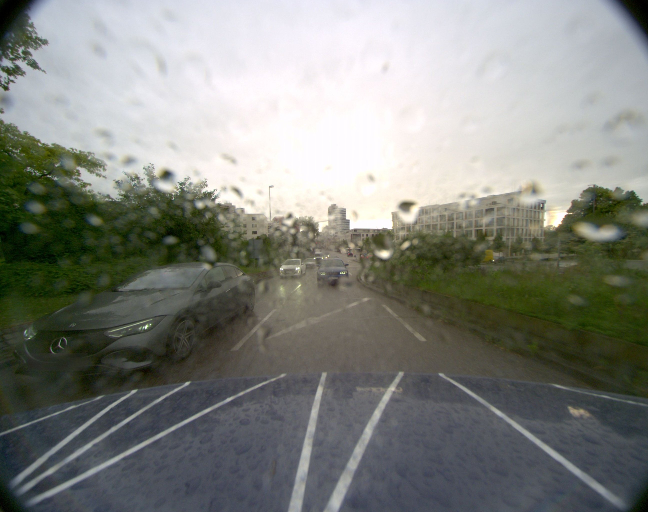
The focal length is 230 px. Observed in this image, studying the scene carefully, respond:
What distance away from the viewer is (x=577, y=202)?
32.8 metres

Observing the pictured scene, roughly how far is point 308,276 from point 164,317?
15413mm

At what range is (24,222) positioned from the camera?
19.1 feet

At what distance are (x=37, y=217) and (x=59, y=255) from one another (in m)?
1.20

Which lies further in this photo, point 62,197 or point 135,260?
point 135,260

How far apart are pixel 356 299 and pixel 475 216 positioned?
87216 millimetres

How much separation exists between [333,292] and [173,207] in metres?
8.15

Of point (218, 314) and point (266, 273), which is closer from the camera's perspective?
point (218, 314)

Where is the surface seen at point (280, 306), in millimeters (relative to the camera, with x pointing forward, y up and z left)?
(7869, -1645, 1544)

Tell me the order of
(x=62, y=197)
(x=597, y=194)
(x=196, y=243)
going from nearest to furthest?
(x=62, y=197) < (x=196, y=243) < (x=597, y=194)

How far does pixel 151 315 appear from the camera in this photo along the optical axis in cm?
325

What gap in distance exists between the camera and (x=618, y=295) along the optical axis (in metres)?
3.57

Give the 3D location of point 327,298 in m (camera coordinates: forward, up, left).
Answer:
(8.98, -1.58, -0.10)

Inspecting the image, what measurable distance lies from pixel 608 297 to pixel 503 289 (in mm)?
1554

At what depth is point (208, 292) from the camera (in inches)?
177

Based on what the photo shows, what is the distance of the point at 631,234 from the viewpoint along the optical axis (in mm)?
15627

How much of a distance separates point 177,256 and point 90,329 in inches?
424

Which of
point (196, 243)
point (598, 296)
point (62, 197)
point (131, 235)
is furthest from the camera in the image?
point (196, 243)

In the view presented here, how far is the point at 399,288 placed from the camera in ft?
26.5

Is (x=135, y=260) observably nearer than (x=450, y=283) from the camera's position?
No

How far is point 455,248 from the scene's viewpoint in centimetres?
829

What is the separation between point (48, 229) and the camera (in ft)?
22.4

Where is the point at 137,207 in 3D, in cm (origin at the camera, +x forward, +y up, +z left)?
(1011, 228, 834)
